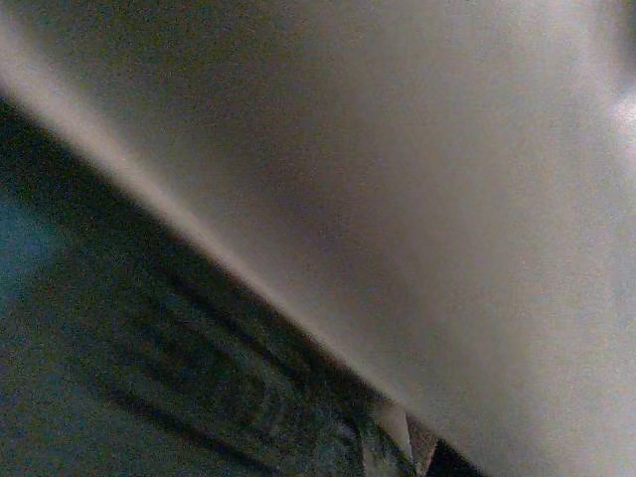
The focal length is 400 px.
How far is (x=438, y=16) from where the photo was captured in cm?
9.2

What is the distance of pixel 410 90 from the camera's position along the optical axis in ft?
0.325

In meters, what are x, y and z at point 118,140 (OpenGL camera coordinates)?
(-0.049, 0.022, -0.098)

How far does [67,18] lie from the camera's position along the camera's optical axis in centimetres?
8.5

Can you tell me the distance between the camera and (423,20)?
0.092m

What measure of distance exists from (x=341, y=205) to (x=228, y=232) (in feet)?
0.106

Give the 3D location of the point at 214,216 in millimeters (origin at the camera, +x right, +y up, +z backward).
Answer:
(-28, 4, -109)

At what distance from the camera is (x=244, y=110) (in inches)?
3.84

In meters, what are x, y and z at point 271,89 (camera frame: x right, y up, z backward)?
(-0.011, 0.034, -0.095)

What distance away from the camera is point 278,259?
4.60 inches

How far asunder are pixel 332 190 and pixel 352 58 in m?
0.034

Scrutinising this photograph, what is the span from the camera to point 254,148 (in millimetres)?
102

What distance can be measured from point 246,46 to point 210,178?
3.3 centimetres

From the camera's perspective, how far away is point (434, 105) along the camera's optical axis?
0.102 metres

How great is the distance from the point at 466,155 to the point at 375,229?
0.032 meters

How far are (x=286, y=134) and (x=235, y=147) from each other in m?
0.013

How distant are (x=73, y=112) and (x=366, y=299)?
0.093 metres

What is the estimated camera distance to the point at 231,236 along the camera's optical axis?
0.112m
